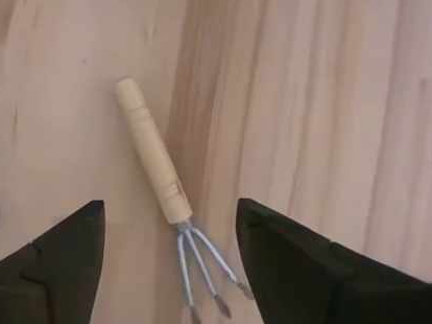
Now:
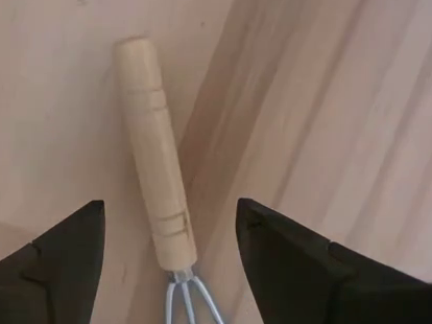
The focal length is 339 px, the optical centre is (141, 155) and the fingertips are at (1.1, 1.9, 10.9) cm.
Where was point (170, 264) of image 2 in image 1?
[174, 219]
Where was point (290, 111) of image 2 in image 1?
[232, 108]
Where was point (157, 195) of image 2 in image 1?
[156, 173]
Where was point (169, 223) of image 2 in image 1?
[167, 189]
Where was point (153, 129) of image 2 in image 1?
[146, 131]
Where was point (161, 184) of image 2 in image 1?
[157, 165]
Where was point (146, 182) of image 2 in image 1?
[148, 166]
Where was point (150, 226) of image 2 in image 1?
[156, 196]
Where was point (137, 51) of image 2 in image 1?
[126, 85]
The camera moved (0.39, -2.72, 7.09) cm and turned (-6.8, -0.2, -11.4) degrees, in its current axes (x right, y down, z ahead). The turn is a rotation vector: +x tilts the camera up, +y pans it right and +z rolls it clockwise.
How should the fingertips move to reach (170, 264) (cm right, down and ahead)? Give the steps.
Match in image 1: (174, 219)
Lens distortion: small
Corrected for the turn = (174, 219) rotated by (6.8, 0.2, 11.4) degrees = (166, 184)
Shift in y = 184 − 264 = -80 px
Pixels from centre = 184 − 155 = 29 px
Depth = (focal length × move down − pixels from centre × move ahead) / shift = (339 × (-2.72) − 29 × 7.09) / (-80) = (-922.08 − 205.61) / (-80) = -1127.69 / (-80) = 14.1 cm
Right of the camera = (x − centre x) × depth / focal length = (170 − 141) × 14.1 / 339 = 1.2 cm
Down from the camera = (y − centre y) × depth / focal length = (264 − 155) × 14.1 / 339 = 4.5 cm
From the fingertips = (right, down, depth) − fingertips = (1.2, 4.5, 14.1) − (1.1, 1.9, 10.9) = (0.1, 2.6, 3.2) cm
Between the fingers? no
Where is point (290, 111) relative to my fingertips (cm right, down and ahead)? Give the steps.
Match in image 1: (232, 108)
Lens distortion: small
Corrected for the turn = (232, 108) rotated by (6.8, 0.2, 11.4) degrees = (247, 86)
Shift in x = 247 − 290 = -43 px
Pixels from centre = 247 − 141 = 106 px
Depth = (focal length × move right − pixels from centre × move ahead) / shift = (339 × 0.39 − 106 × 7.09) / (-43) = (132.21 − 751.54) / (-43) = -619.33 / (-43) = 14.4 cm
Right of the camera = (x − centre x) × depth / focal length = (290 − 141) × 14.4 / 339 = 6.3 cm
Down from the camera = (y − centre y) × depth / focal length = (111 − 155) × 14.4 / 339 = -1.9 cm
From the fingertips = (right, down, depth) − fingertips = (6.3, -1.9, 14.4) − (1.1, 1.9, 10.9) = (5.2, -3.8, 3.5) cm
Between the fingers? no
